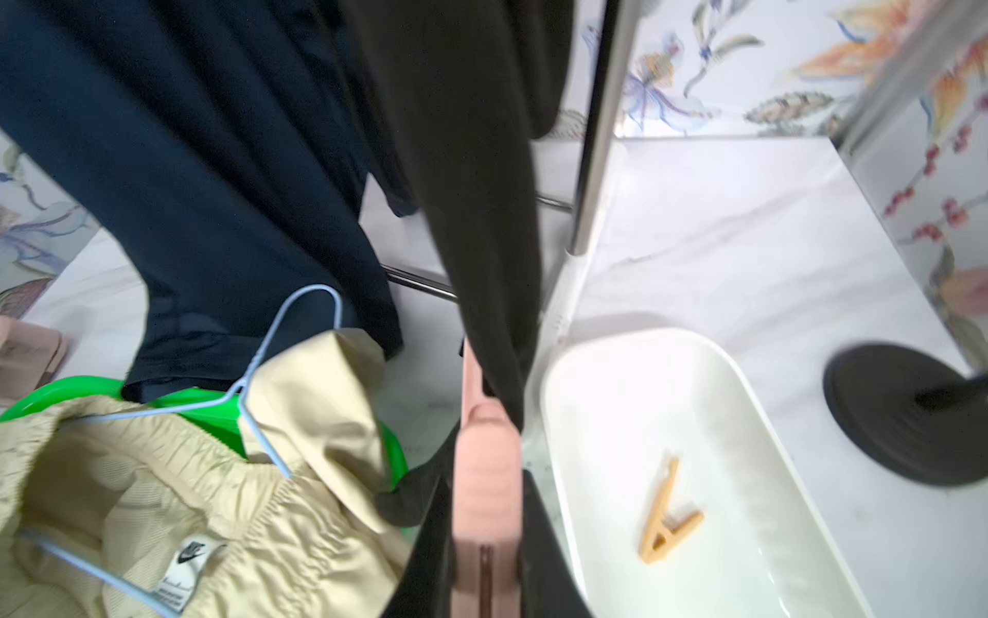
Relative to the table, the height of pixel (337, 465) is 14.0 centimetres.
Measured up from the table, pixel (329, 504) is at 13.8 centimetres.
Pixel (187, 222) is 21.3 centimetres above the table.
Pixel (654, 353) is 3.9 centimetres above the table.
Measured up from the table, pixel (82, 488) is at 8.4 centimetres.
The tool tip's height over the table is 24.0 centimetres.
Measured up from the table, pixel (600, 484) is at 0.0 centimetres.
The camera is 34.7 centimetres above the table.
